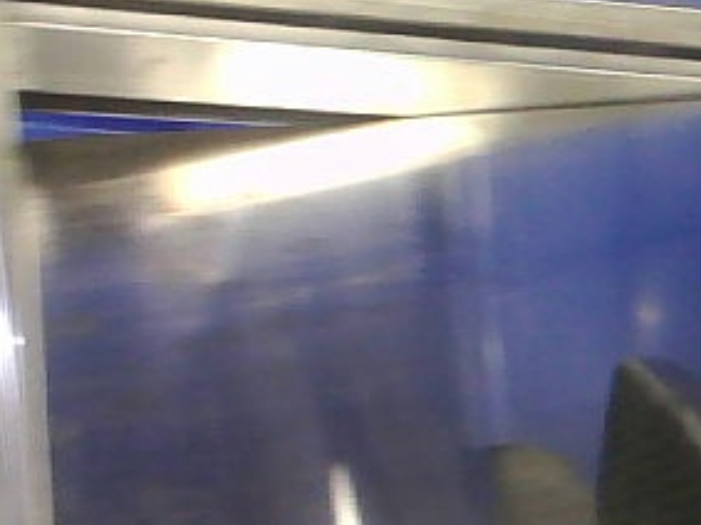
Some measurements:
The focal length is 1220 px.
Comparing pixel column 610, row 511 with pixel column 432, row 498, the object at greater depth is pixel column 432, row 498.
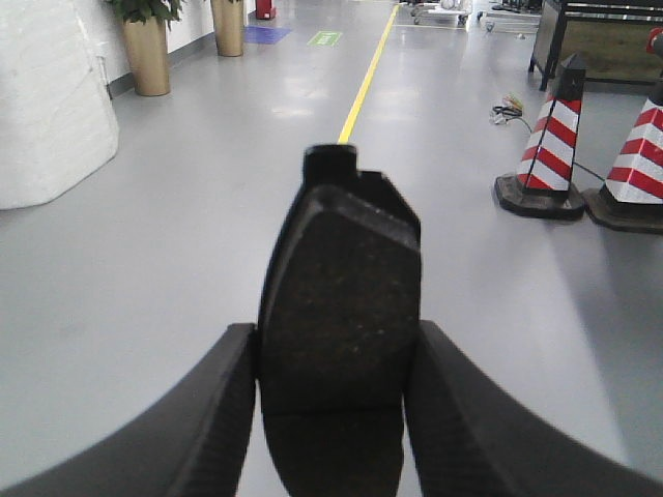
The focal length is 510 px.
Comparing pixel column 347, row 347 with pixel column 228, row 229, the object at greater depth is pixel column 228, row 229.
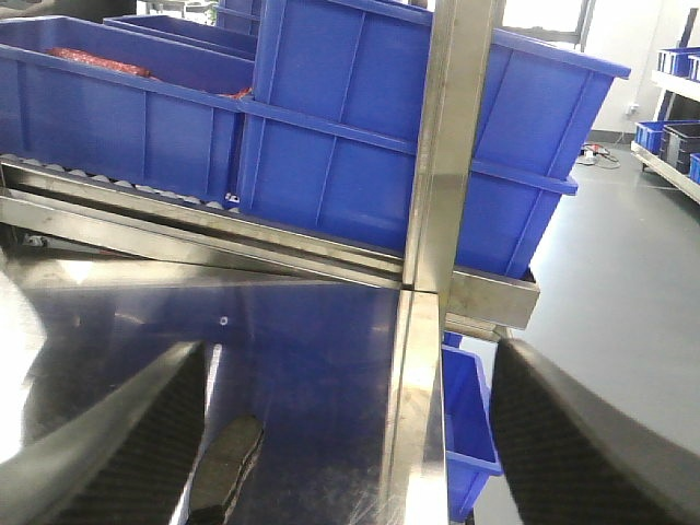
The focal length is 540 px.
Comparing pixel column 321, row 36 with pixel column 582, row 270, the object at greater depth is pixel column 582, row 270.
